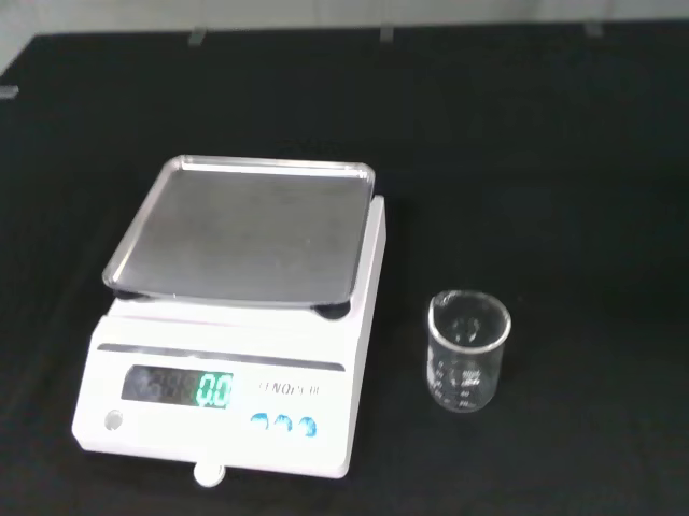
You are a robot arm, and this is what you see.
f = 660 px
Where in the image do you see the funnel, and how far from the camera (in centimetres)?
I don't see any funnel in this image.

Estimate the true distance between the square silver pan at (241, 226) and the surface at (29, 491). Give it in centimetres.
roughly 23.5 centimeters

